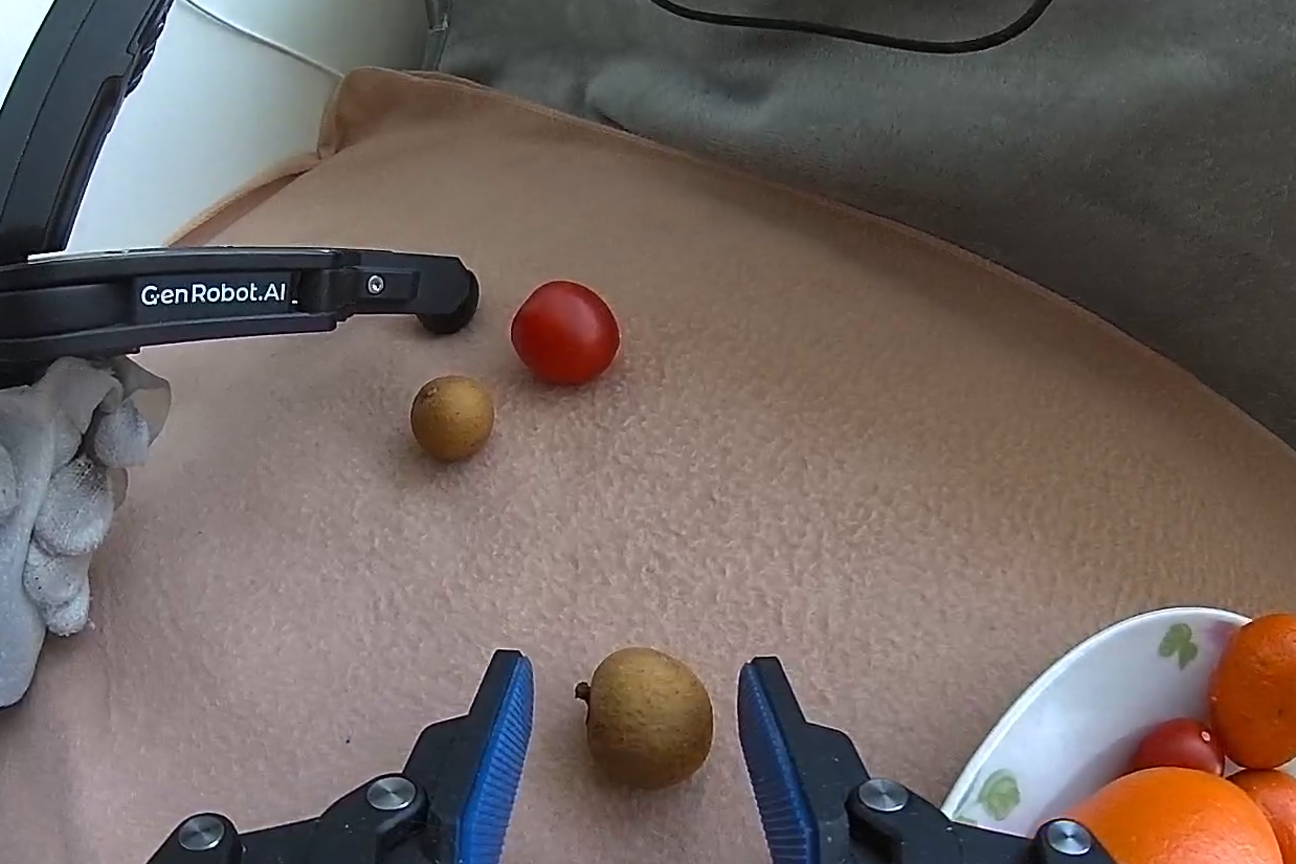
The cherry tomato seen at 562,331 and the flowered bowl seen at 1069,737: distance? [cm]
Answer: 17.5
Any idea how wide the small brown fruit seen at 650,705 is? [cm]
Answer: 2.6
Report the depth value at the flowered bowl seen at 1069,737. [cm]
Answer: 11.1
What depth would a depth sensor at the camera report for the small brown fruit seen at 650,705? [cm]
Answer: 12.3
